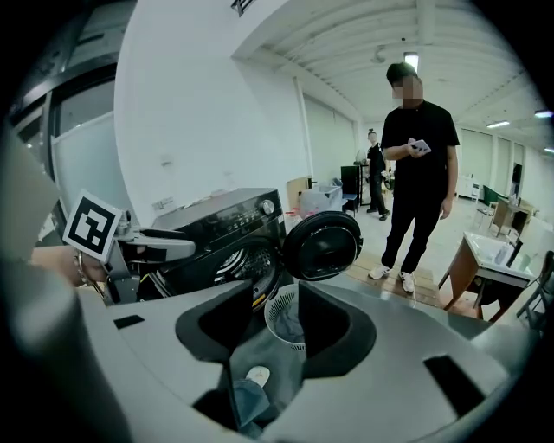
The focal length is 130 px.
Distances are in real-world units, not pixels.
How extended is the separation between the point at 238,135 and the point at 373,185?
9.125 ft

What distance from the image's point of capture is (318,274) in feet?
2.25

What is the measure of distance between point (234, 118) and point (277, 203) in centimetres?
116.8

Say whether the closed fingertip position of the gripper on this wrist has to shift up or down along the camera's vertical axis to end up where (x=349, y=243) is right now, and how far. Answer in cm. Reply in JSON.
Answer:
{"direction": "down", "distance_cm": 7.6}

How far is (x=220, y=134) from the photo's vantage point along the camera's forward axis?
107.2cm

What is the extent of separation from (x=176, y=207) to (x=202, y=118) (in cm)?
88.6

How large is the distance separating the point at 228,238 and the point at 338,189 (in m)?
1.79

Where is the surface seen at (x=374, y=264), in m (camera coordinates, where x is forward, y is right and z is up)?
(1.168, 1.057, -0.483)

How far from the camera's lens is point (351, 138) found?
362.2cm

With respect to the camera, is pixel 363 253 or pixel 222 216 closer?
pixel 222 216

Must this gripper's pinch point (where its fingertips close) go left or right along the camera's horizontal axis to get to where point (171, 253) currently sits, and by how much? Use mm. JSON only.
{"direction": "left", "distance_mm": 144}

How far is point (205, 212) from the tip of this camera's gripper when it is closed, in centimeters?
44.3

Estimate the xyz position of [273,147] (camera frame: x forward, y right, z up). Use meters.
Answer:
(1.543, -0.024, 0.918)

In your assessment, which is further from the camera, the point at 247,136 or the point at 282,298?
the point at 247,136

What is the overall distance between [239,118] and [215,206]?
1202 millimetres

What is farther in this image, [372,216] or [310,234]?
[372,216]

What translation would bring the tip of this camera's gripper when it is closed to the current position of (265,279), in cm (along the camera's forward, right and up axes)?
(63.8, -5.7, -31.2)

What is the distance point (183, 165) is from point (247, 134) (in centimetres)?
74.4

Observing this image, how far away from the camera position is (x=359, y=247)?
0.66 metres

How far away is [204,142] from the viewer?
39.39 inches

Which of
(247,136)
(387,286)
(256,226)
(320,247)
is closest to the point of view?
(256,226)

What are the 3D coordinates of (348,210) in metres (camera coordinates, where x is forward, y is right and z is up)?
(2.678, 1.608, 0.194)

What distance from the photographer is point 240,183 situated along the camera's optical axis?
134.1 centimetres

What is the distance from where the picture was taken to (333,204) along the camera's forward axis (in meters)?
1.76

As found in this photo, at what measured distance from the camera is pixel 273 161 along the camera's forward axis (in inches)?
62.03

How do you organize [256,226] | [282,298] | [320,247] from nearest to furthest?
[256,226]
[320,247]
[282,298]

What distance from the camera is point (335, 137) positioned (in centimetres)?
286.0
